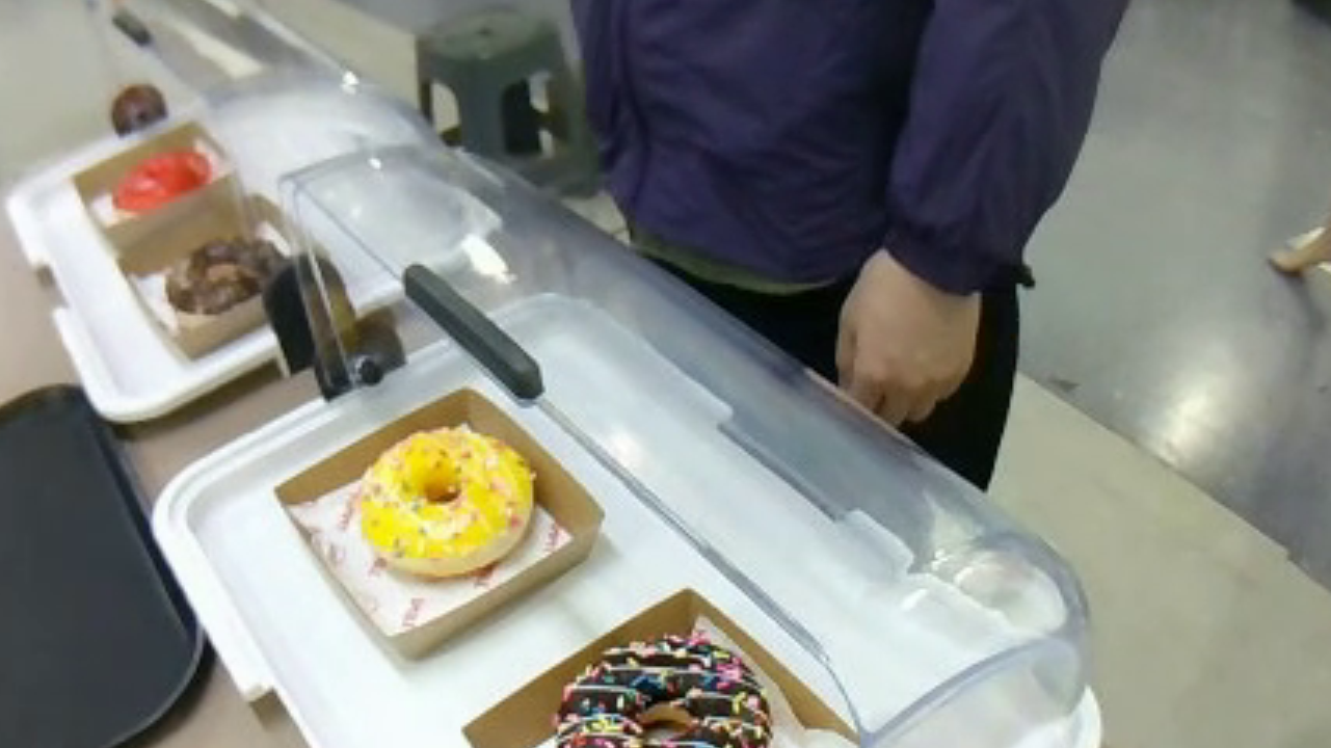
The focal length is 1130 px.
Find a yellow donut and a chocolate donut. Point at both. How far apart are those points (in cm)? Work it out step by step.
Yellow donut: pixel (450, 500), depth ≈ 60.4 cm
Chocolate donut: pixel (229, 272), depth ≈ 77.2 cm
Gap in the image plane ≈ 26.2 cm
Depth gap = 77.2 - 60.4 = 16.8 cm
Straight-line distance = sqrt(gap in the image plane^2 + depth gap^2) = sqrt(26.2^2 + 16.8^2) = 31.1 cm
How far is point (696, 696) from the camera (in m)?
0.48
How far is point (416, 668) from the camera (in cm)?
54.3
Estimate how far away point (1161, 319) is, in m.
2.02
